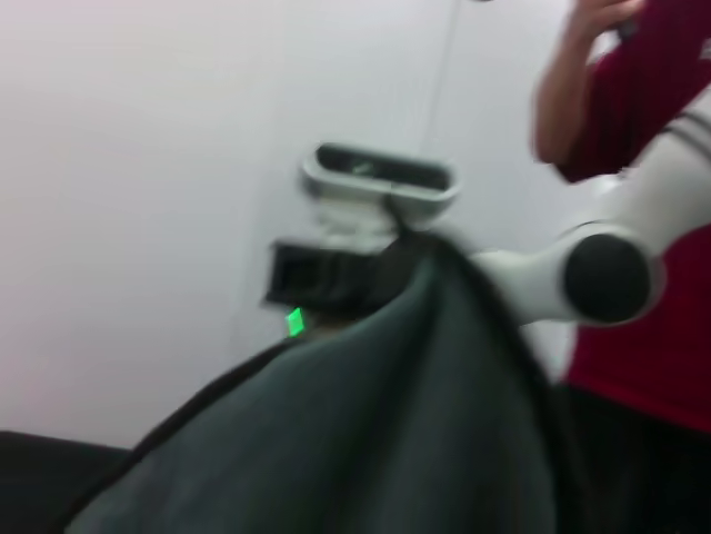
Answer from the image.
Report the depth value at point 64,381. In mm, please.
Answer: 725 millimeters.
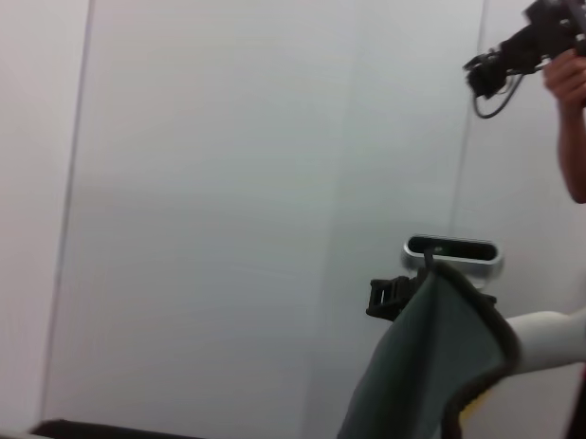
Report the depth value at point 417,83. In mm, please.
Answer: 894 millimeters.
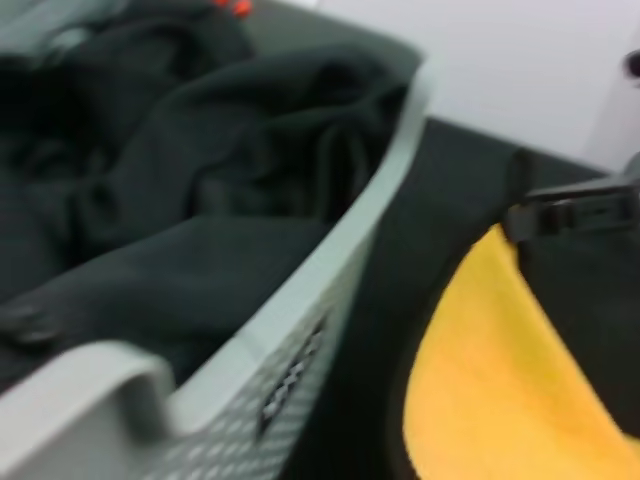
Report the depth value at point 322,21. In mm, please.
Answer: 349 millimeters.
